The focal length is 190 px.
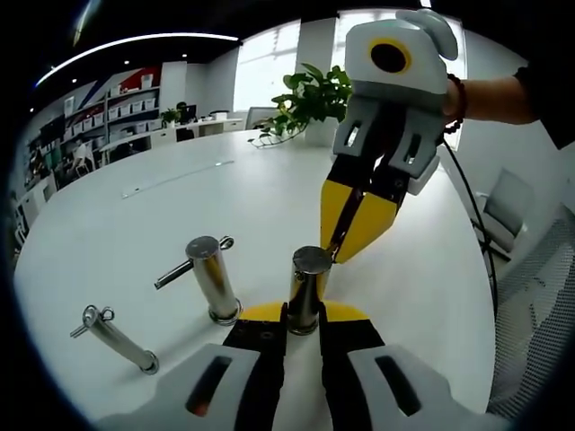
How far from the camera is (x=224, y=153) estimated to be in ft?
1.739

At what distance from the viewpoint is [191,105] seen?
280.2 cm

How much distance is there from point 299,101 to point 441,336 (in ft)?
2.497

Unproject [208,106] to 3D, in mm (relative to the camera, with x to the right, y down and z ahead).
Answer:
(-2535, -3162, 4238)

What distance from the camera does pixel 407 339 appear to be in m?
0.107

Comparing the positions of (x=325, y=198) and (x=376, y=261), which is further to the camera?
(x=376, y=261)

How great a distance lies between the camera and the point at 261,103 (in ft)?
10.381

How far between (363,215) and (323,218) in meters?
0.025

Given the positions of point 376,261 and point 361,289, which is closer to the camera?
point 361,289

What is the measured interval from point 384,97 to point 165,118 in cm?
350.9

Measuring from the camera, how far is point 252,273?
161 millimetres

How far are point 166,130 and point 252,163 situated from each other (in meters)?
2.634

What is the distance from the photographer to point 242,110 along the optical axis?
3506 millimetres

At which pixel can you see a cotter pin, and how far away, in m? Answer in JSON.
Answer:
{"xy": [191, 263], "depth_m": 0.084}

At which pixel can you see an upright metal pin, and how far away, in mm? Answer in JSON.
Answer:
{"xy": [309, 280], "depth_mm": 86}

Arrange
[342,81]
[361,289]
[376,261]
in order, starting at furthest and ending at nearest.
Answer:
[342,81]
[376,261]
[361,289]

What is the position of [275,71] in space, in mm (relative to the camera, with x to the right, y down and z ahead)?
(-430, -2695, 2695)

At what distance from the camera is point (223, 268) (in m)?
0.096

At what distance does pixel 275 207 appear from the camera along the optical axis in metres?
0.265
